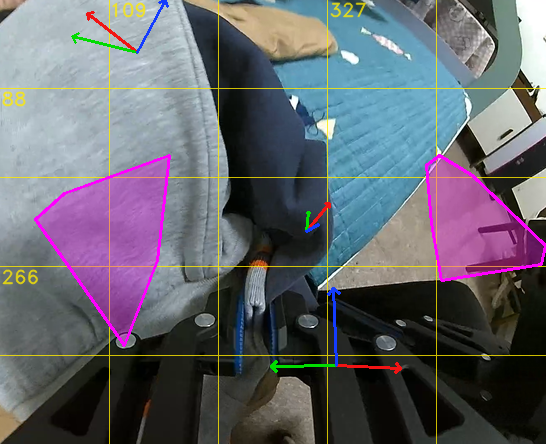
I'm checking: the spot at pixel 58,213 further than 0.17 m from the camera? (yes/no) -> no
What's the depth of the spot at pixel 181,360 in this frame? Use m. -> ~0.06 m
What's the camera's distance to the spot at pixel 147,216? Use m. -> ~0.09 m
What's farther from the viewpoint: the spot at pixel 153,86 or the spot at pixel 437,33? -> the spot at pixel 437,33
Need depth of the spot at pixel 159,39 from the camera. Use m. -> ~0.07 m
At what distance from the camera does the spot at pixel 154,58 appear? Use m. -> ~0.07 m
